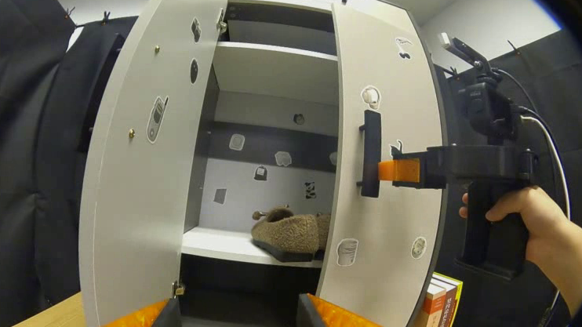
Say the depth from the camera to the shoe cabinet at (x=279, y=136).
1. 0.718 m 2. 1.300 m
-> 1.
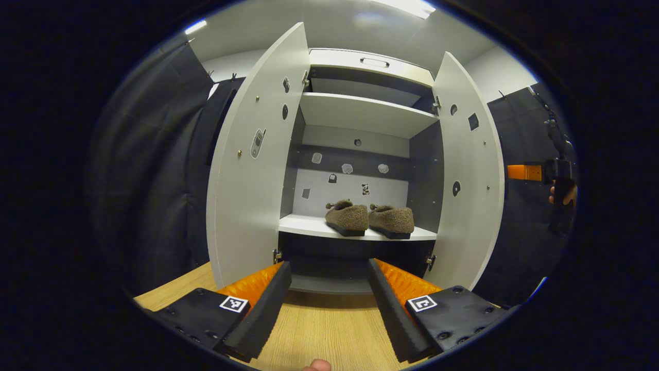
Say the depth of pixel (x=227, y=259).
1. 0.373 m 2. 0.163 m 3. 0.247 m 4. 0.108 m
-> 2.
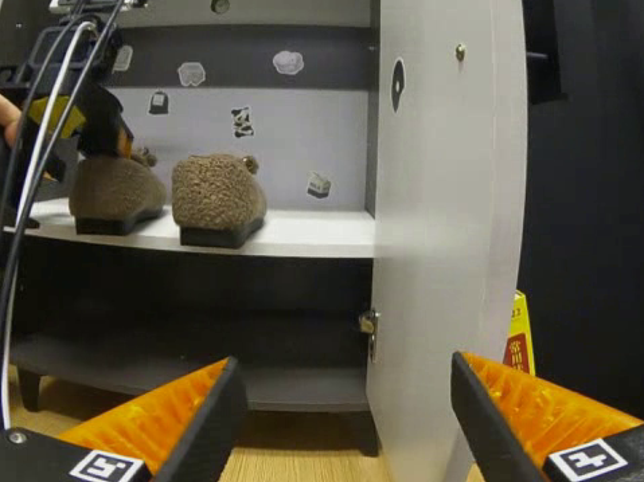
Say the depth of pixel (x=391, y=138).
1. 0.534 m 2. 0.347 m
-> 2.
